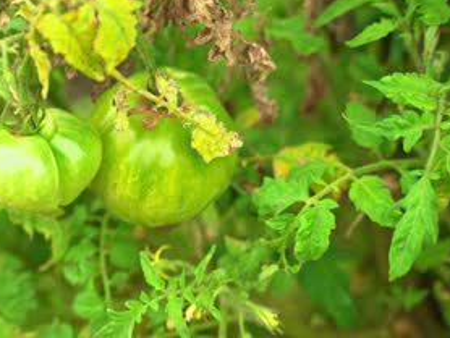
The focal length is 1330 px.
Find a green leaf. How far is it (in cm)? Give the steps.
Position in the image: (413, 227)
Edges: (394, 278), (429, 181)
Size in pixels = sqrt((429 - 394)**2 + (278 - 181)**2) = 103 px
Physical size ~ 5.1 cm
Depth = focal length * physical size / size in pixels = 1330 * 5.1 / 103 = 65.9 cm
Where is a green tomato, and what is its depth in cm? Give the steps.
Position in the image: (159, 159)
Edges: (148, 225), (172, 70)
Size in pixels = sqrt((172 - 148)**2 + (225 - 70)**2) = 157 px
Physical size ~ 8.5 cm
Depth = focal length * physical size / size in pixels = 1330 * 8.5 / 157 = 72.0 cm
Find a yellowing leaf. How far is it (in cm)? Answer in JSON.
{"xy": [115, 26], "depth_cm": 63.0}
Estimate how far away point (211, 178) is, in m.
0.728
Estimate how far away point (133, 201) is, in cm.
71.8
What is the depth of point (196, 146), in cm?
69.7
